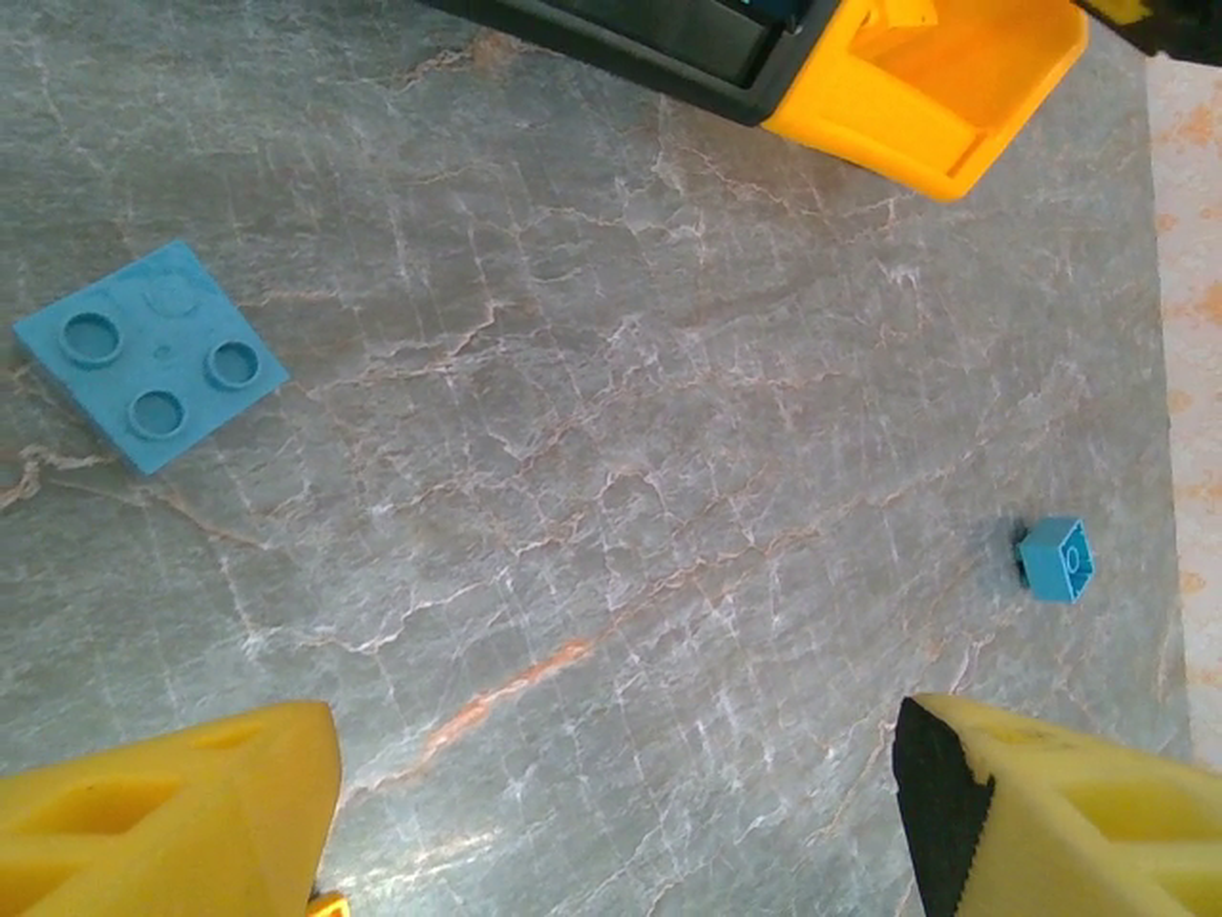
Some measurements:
The distance separating the flat blue brick at x=153, y=354 and the small blue brick at x=1054, y=558 is roughly 15 in.
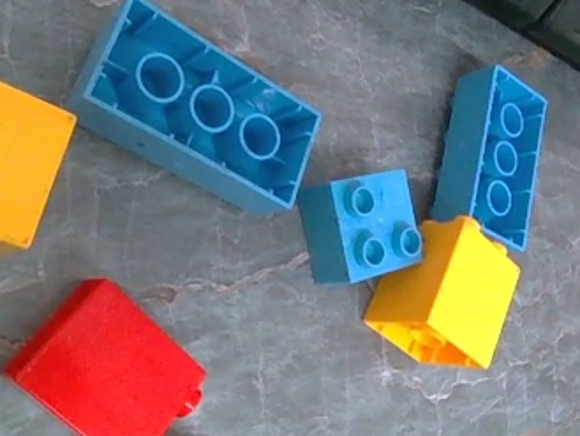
The distance separating the red block at x=104, y=371 and the small blue brick at x=364, y=225 is roughly 4 in.
